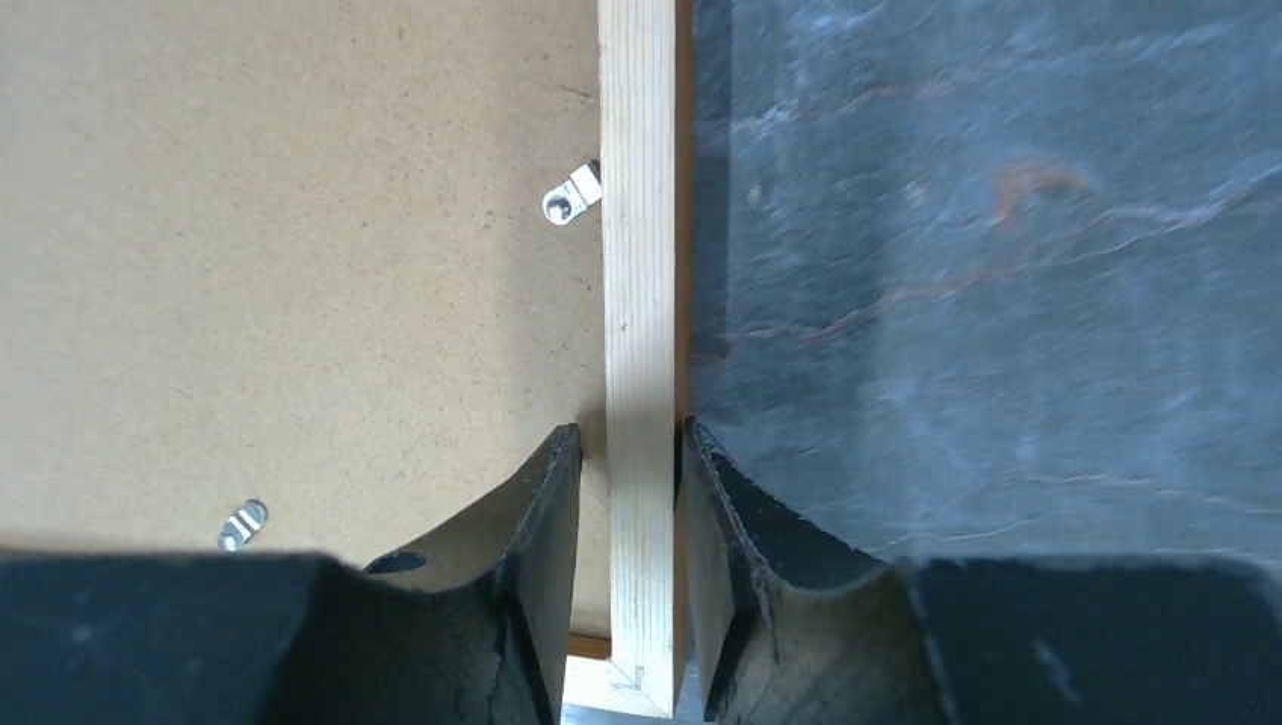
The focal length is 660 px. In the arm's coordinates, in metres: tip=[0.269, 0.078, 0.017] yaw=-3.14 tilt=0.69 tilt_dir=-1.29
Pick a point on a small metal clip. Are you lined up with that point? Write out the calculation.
Small metal clip: at (576, 195)
Where the gripper would land if it went straight down: (630, 438)
Gap right in the image ≈ -0.013 m
Gap up in the image ≈ 0.054 m
Image right, in the arm's axes = (cos(yaw), sin(yaw)) = (cos(-3.14), sin(-3.14)) = (-1.000, -0.002)
Image up, in the arm's axes = (-sin(yaw), cos(yaw)) = (0.002, -1.000)
Move = gap right · image right + gap up · image up = -0.013 · (-1.000, -0.002) + 0.054 · (0.002, -1.000) = (0.013, -0.054) m
Goal = tip + move = (0.269, 0.078) + (0.013, -0.054) = (0.282, 0.024) m
Distance to move = √(0.013² + (-0.054)²) = 0.056 m
Lined up (within 0.02 m)? 0.056 ≥ 0.02, so no
